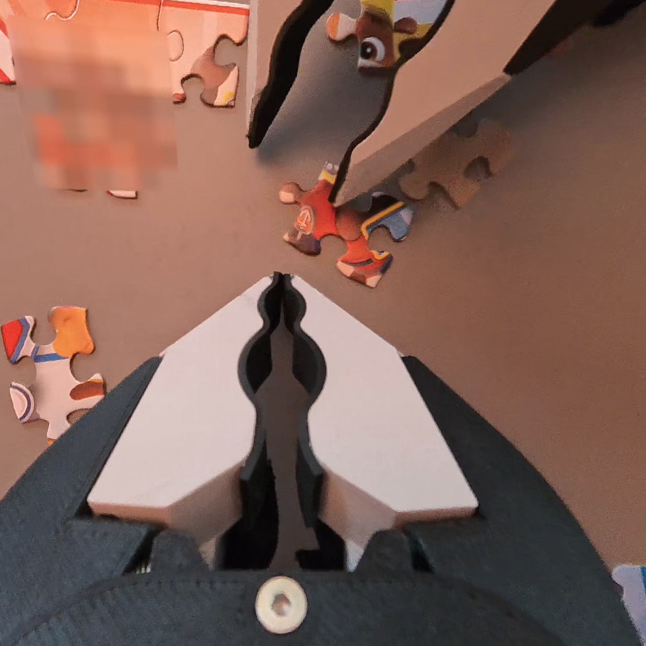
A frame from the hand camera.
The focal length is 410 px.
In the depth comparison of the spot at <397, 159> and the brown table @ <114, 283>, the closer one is the spot at <397, 159>.
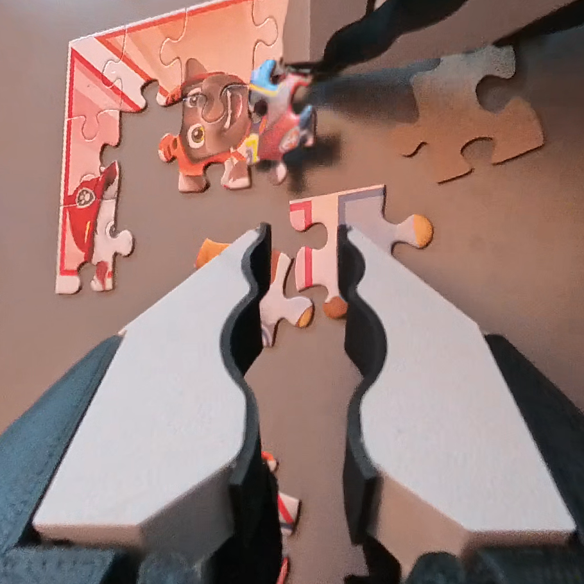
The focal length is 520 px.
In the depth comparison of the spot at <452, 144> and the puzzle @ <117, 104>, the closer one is the spot at <452, 144>.
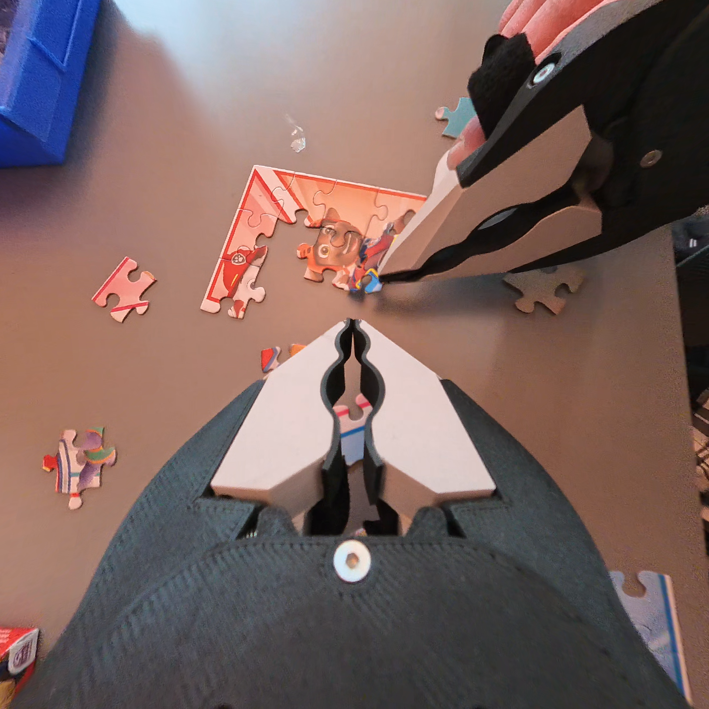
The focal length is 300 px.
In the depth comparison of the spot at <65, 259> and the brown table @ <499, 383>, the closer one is the brown table @ <499, 383>.
